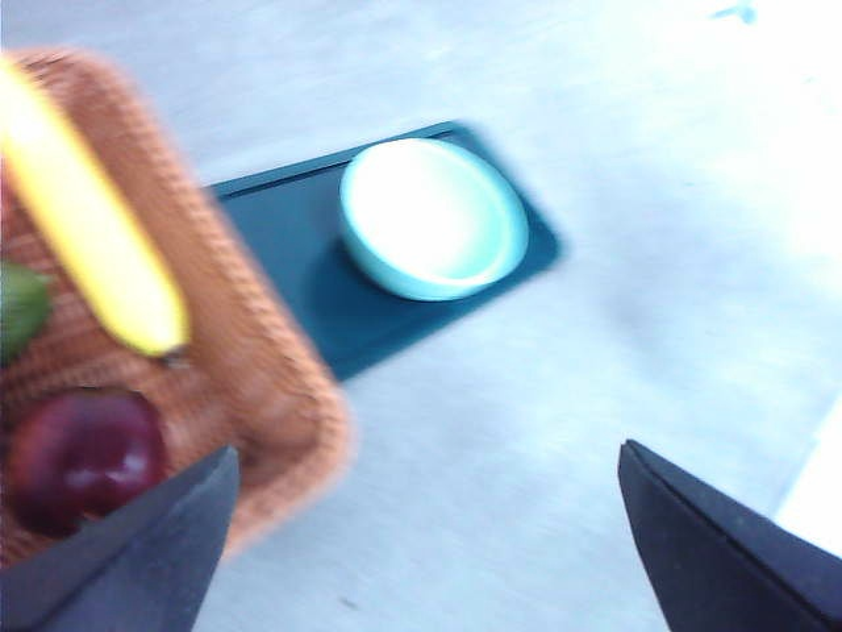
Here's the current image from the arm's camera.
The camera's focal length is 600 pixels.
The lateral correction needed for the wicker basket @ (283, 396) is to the left.
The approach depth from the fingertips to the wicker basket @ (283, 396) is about 16.8 cm.
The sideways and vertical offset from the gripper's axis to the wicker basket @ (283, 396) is 7.7 cm left and 7.5 cm down.
